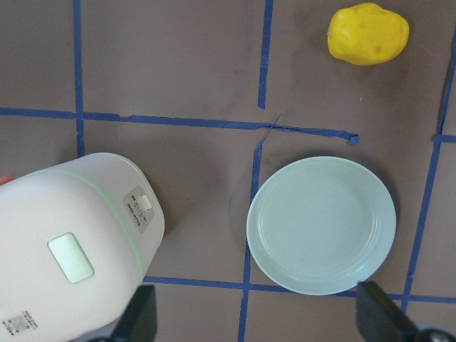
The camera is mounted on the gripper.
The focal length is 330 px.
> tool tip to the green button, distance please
~20.2 centimeters.
